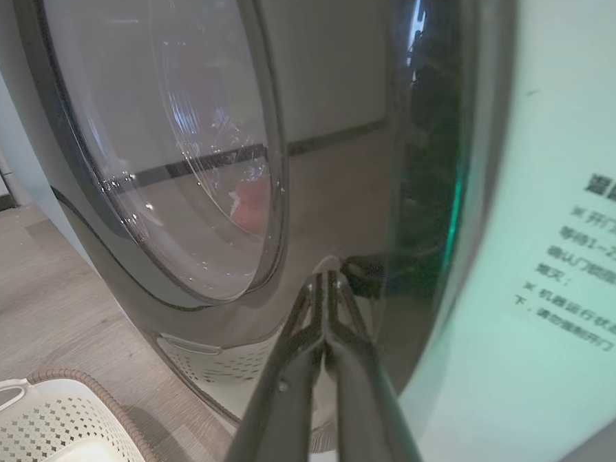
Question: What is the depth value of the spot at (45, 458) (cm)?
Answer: Roughly 48.3 centimeters from the viewpoint.

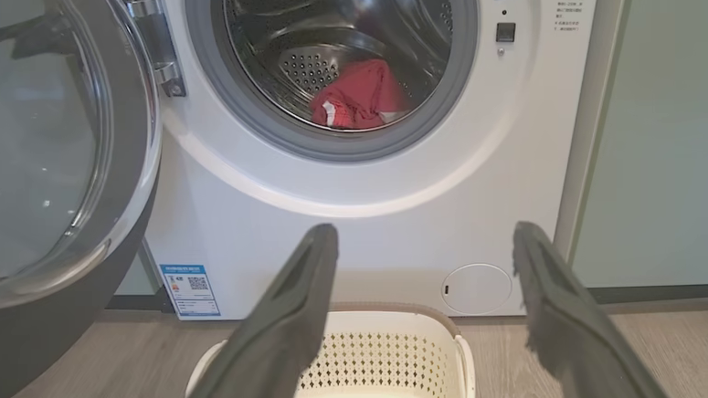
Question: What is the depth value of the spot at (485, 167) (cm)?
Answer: Roughly 58.9 centimeters from the viewpoint.

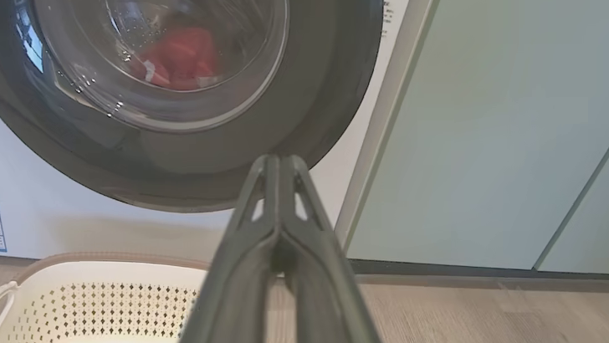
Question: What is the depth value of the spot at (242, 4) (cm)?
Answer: Roughly 49.7 centimeters from the viewpoint.

